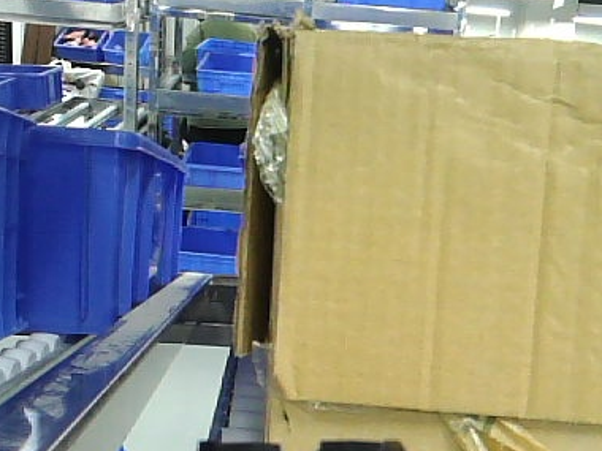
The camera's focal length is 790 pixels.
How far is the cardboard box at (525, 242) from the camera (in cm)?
32.0
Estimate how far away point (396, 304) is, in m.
0.323
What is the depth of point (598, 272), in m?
0.316
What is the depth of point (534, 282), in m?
0.318
